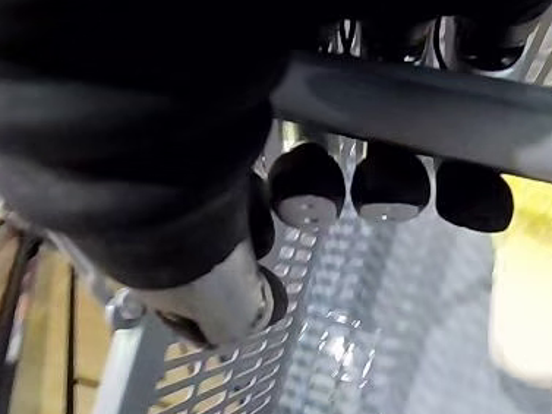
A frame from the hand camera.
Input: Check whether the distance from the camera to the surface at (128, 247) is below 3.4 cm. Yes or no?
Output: no
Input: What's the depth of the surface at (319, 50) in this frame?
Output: Somewhere near 9.7 cm.
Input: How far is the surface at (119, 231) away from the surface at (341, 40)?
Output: roughly 7.0 cm
